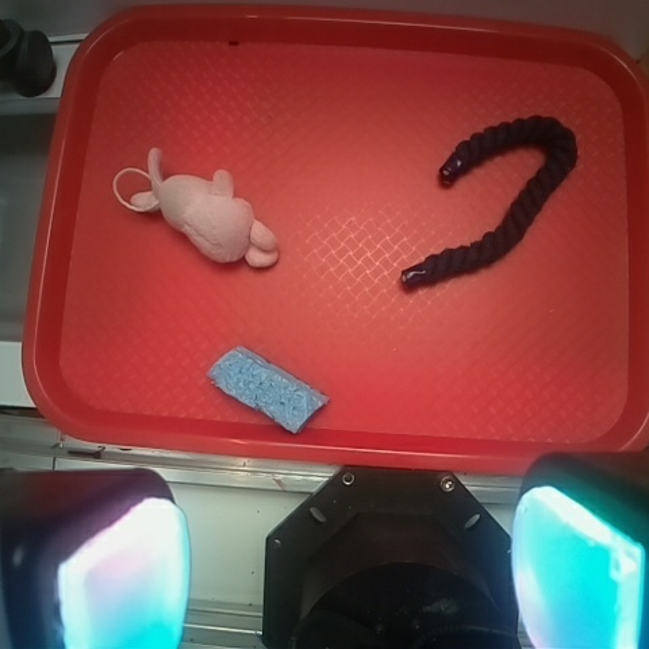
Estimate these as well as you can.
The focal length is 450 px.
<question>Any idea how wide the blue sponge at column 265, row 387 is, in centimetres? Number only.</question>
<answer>2.9</answer>
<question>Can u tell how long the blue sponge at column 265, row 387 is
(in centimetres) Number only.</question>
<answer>6.8</answer>
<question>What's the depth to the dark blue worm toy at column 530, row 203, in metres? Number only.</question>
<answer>0.293</answer>
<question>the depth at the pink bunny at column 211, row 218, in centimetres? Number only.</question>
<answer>26.7</answer>
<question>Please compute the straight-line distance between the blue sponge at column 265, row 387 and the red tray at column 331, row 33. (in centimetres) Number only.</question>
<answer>25.5</answer>
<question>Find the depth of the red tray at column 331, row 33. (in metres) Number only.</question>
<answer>0.311</answer>
